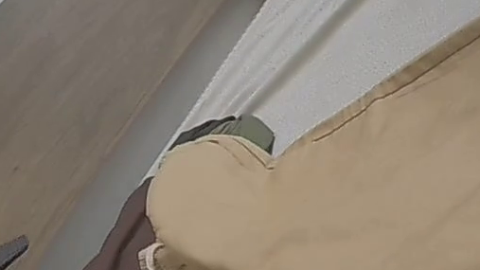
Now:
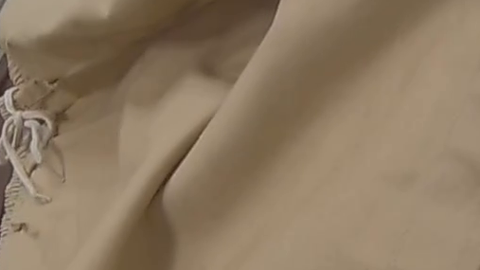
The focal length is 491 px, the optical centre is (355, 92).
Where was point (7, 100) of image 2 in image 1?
[148, 256]
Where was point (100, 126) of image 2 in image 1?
out of view
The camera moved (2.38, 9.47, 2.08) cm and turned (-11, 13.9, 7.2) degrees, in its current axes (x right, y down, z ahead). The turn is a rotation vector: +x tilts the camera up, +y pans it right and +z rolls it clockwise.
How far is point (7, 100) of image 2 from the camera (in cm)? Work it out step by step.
Match in image 1: (148, 256)
Lens distortion: too large to triangulate
Depth ≈ 35.9 cm
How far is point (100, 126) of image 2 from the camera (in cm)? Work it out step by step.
Match in image 1: out of view, so can't triangulate
Depth ≈ 29.1 cm
